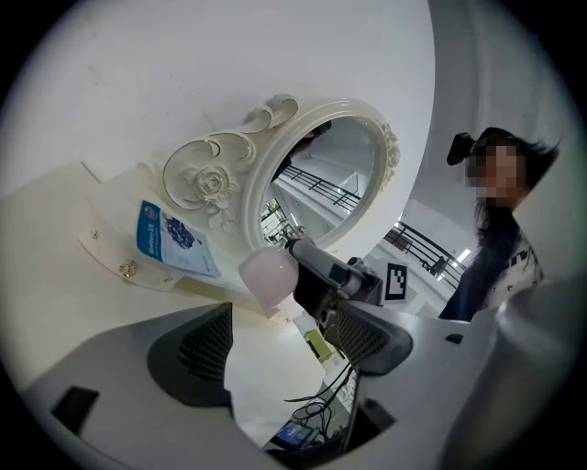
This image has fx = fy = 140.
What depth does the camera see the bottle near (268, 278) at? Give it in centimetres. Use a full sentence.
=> The photo places the bottle near (268, 278) at a depth of 15.8 centimeters.
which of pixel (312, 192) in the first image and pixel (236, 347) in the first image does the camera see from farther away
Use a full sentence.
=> Of pixel (312, 192) in the first image and pixel (236, 347) in the first image, the one sitting further away is pixel (312, 192) in the first image.
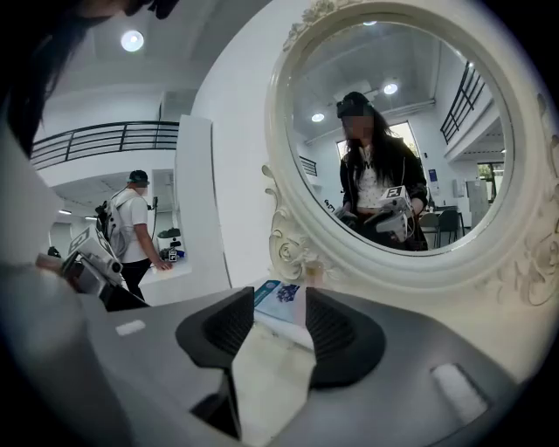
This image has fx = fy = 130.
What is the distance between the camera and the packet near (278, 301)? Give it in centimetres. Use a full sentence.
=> In camera coordinates, the packet near (278, 301) has a depth of 25.0 centimeters.
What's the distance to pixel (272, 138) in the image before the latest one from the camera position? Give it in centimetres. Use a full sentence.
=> Pixel (272, 138) in the image before the latest one appears at a camera distance of 23.8 centimeters.
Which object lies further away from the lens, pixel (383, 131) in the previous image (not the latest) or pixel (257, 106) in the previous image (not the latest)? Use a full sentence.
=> Of pixel (383, 131) in the previous image (not the latest) and pixel (257, 106) in the previous image (not the latest), the camera is farther from pixel (383, 131) in the previous image (not the latest).
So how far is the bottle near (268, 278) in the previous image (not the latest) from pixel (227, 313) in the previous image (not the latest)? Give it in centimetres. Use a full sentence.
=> Taking depth into account, the bottle near (268, 278) in the previous image (not the latest) and pixel (227, 313) in the previous image (not the latest) are 8.4 centimeters apart.
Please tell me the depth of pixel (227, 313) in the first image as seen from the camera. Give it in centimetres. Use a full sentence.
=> The range from the camera to pixel (227, 313) in the first image is 7.5 centimeters.
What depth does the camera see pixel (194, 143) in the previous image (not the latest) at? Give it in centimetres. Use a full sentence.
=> The depth at pixel (194, 143) in the previous image (not the latest) is 17.8 centimeters.
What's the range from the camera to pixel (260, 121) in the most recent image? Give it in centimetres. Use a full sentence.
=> Pixel (260, 121) in the most recent image has a depth from the camera of 39.6 centimeters.
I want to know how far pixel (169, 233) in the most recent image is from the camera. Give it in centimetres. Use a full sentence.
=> The camera sees pixel (169, 233) in the most recent image at a depth of 170.0 centimeters.
